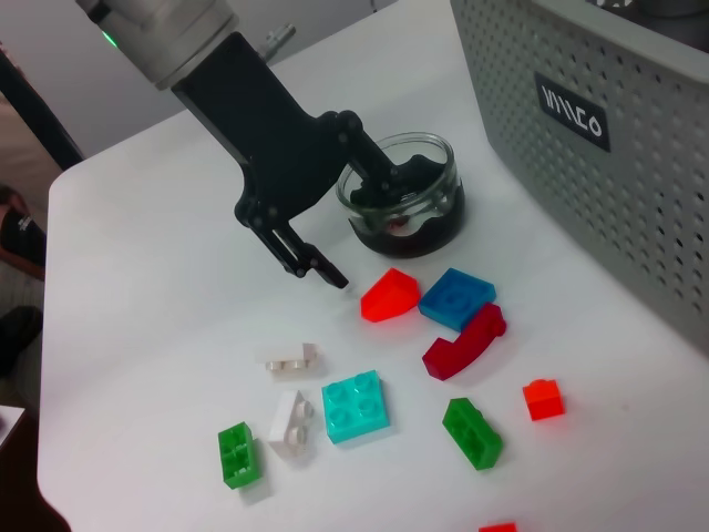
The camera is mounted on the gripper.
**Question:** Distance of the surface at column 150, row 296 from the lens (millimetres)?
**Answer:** 498

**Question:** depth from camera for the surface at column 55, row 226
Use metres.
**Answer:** 0.622

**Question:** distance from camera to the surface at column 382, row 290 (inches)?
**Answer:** 15.5

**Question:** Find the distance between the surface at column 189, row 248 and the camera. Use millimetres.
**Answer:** 523

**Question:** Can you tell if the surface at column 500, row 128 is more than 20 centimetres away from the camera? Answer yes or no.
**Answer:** yes

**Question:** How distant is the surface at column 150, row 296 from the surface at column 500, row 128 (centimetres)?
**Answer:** 27.7

